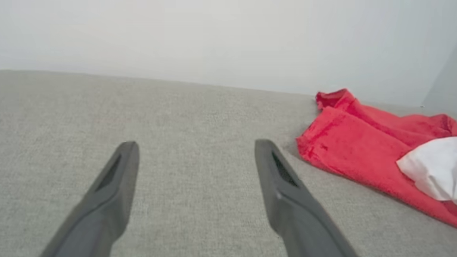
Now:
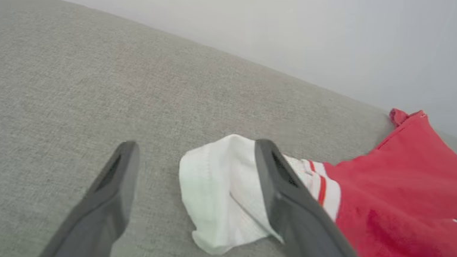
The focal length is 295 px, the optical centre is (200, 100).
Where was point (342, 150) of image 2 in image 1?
[273, 140]
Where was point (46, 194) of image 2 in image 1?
[25, 240]
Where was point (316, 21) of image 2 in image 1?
[240, 33]
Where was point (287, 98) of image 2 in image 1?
[221, 107]
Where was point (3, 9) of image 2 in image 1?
out of view
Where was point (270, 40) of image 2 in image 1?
[206, 58]
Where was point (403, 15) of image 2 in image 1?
[309, 11]
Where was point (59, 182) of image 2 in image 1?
[34, 228]
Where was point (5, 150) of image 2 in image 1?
out of view
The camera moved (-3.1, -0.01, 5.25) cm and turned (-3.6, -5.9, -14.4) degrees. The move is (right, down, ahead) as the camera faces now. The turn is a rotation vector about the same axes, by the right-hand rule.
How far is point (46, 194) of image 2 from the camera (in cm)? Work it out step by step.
Match in image 1: (25, 240)
Lens distortion: small
With the camera's turn undone = (25, 240) rotated by (3.6, 5.9, 14.4) degrees = (43, 171)
Disparity in y = 171 - 194 = -23 px
Pixels from centre = 171 - 100 = 71 px
Depth = (focal length * move down - pixels from centre * move ahead) / disparity = (295 * (-0.01) - 71 * 5.25) / (-23) = (-2.95 - 372.75) / (-23) = -375.7 / (-23) = 16.3 cm
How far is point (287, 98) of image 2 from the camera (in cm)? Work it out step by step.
Match in image 1: (221, 107)
Lens distortion: small
With the camera's turn undone = (221, 107) rotated by (3.6, 5.9, 14.4) degrees = (251, 98)
Disparity in x = 251 - 287 = -36 px
Pixels from centre = 251 - 200 = 51 px
Depth = (focal length * move right - pixels from centre * move ahead) / disparity = (295 * (-3.1) - 51 * 5.25) / (-36) = (-914.5 - 267.75) / (-36) = -1182.25 / (-36) = 32.8 cm
